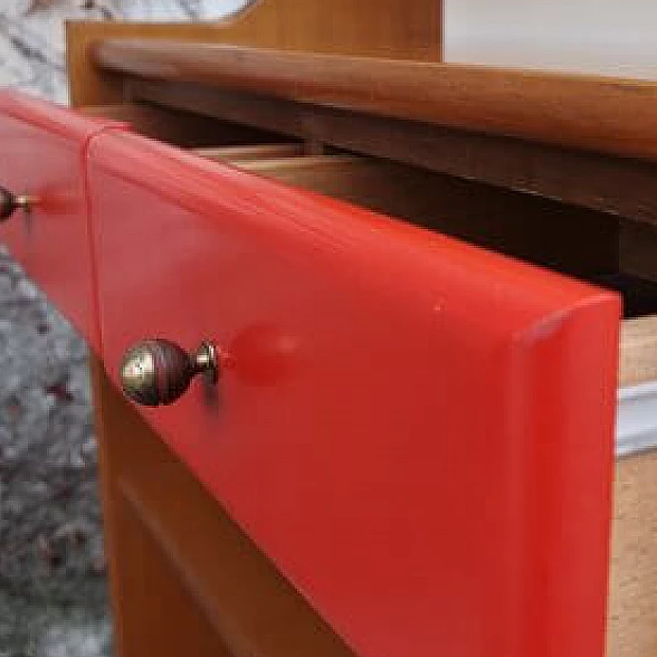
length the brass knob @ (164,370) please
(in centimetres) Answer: About 4.7 centimeters
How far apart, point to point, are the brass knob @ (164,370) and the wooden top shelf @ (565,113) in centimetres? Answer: About 23.3 centimeters
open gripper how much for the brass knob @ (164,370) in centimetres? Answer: About 3.1 centimeters
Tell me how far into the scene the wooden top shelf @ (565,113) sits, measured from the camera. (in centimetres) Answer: About 78.0 centimeters
